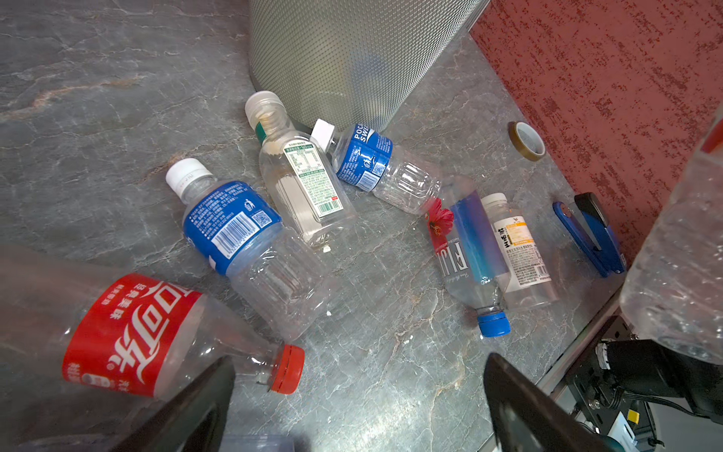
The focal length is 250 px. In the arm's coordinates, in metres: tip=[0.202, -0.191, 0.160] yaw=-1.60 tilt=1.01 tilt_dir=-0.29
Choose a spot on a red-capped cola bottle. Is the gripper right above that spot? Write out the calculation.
Red-capped cola bottle: pixel (156, 336)
Going straight down, the gripper lands at: (298, 371)
Error right in the image ≈ -0.087 m
Error up in the image ≈ 0.016 m
Image right, in the arm's axes = (cos(yaw), sin(yaw)) = (cos(-1.60), sin(-1.60)) = (-0.029, -1.000)
Image up, in the arm's axes = (-sin(yaw), cos(yaw)) = (1.000, -0.029)
Move = error right · image right + error up · image up = -0.087 · (-0.029, -1.000) + 0.016 · (1.000, -0.029) = (0.019, 0.087) m
Goal = tip + move = (0.202, -0.191) + (0.019, 0.087) = (0.221, -0.104) m
Length of the move = √(0.019² + 0.087²) = 0.089 m
Lined up (within 0.02 m)? 0.089 ≥ 0.02, so no
